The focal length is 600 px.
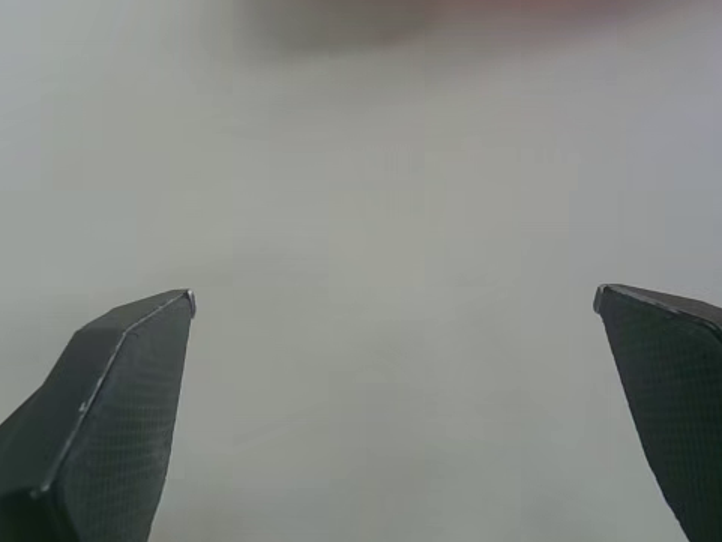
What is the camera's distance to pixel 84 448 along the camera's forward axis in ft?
0.194

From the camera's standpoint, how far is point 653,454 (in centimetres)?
8.7

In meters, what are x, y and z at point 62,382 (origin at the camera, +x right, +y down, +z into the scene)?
(-0.033, 0.012, 0.064)

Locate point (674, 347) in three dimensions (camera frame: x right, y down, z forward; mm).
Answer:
(42, 10, 81)

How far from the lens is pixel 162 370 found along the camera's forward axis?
0.083 meters

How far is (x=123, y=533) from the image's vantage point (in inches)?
2.62

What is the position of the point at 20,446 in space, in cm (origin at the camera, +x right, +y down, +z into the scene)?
(-3.4, 1.8, 5.7)

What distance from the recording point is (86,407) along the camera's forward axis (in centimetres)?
6.1

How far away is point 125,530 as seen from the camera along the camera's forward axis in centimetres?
6.7

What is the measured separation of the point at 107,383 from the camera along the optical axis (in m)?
0.065

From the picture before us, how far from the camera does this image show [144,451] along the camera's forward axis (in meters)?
0.074

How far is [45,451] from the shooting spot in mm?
56
